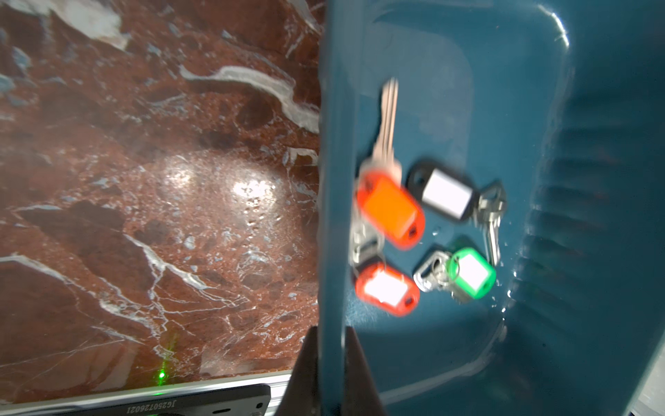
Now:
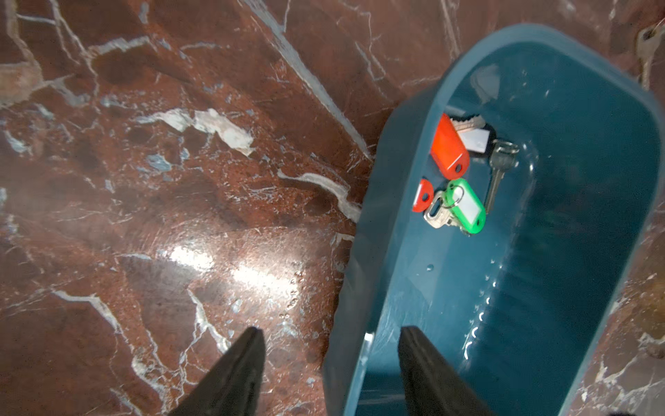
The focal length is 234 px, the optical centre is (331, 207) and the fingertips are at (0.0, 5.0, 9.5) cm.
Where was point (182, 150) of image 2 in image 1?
[15, 53]
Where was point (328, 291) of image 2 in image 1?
[292, 215]
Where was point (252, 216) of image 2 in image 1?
[167, 140]
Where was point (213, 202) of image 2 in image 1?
[104, 128]
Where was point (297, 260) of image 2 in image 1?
[245, 187]
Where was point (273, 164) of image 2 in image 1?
[168, 59]
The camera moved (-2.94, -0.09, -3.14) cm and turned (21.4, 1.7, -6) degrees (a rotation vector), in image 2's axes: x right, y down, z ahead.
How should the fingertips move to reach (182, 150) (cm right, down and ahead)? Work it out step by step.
In image 1: (15, 53)
Lens distortion: small
With the camera's turn undone = (15, 53) rotated by (-21.4, -1.7, 6) degrees = (63, 128)
Disparity in x = 63 - 182 = -119 px
Pixels from centre = 63 - 331 = -268 px
Depth = (focal length × move right - pixels from centre × move ahead) / disparity = (234 × (-2.94) - (-268) × (-3.14)) / (-119) = (-687.96 - 841.52) / (-119) = -1529.48 / (-119) = 12.9 cm
Right of the camera ≈ -8.2 cm
Down from the camera ≈ -2.9 cm
Offset = (right, down, depth) - fingertips = (-8.2, -2.9, 12.9) - (0.0, 5.0, 9.5) = (-8.2, -7.9, 3.4) cm
Between the fingers? no
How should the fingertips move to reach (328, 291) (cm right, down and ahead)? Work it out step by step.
In image 1: (292, 215)
Lens distortion: small
With the camera's turn undone = (292, 215) rotated by (-21.4, -1.7, 6) degrees = (276, 303)
Disparity in x = 276 - 328 = -52 px
Pixels from centre = 276 - 331 = -55 px
Depth = (focal length × move right - pixels from centre × move ahead) / disparity = (234 × (-2.94) - (-55) × (-3.14)) / (-52) = (-687.96 - 172.7) / (-52) = -860.66 / (-52) = 16.6 cm
Right of the camera ≈ -0.2 cm
Down from the camera ≈ 5.6 cm
Offset = (right, down, depth) - fingertips = (-0.2, 5.6, 16.6) - (0.0, 5.0, 9.5) = (-0.2, 0.6, 7.1) cm
Between the fingers? no
